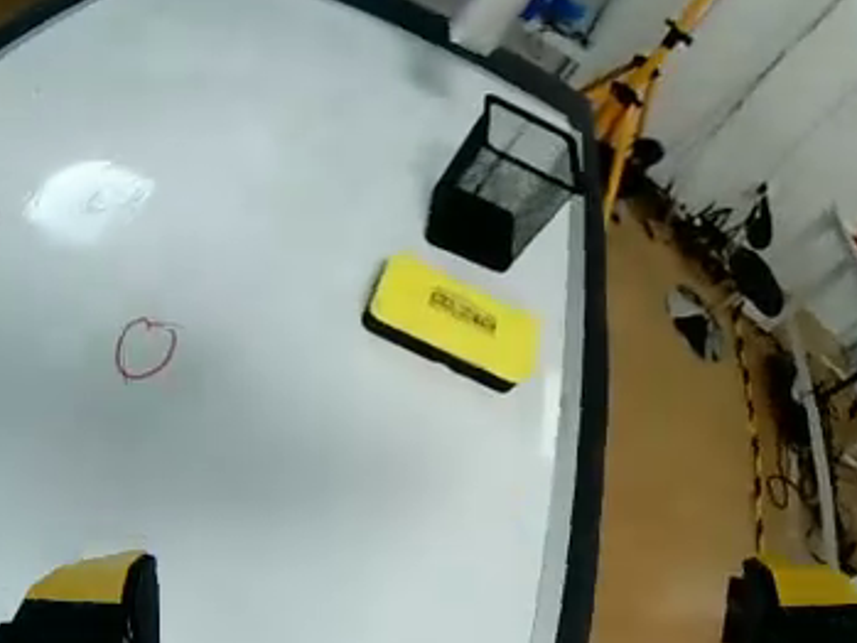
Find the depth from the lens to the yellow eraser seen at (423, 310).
31.0 centimeters

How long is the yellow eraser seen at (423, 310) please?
10.9 centimeters

